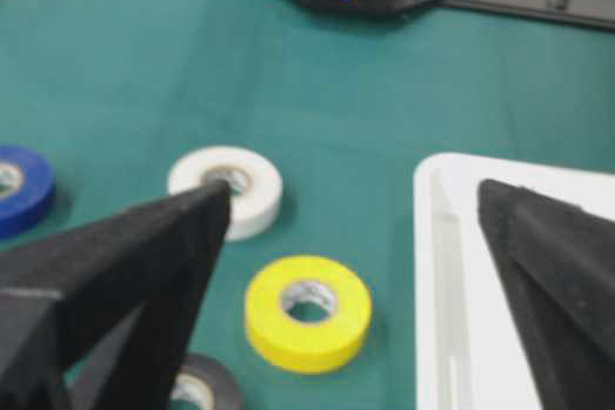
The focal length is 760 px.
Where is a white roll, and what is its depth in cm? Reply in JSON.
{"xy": [254, 210], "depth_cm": 49.8}
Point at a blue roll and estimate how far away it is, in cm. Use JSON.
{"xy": [29, 206], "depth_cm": 47.8}
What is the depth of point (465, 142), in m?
0.63
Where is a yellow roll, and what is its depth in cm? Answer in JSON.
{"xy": [307, 341], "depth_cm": 43.7}
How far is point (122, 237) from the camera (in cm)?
11.1
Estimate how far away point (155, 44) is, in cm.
66.3
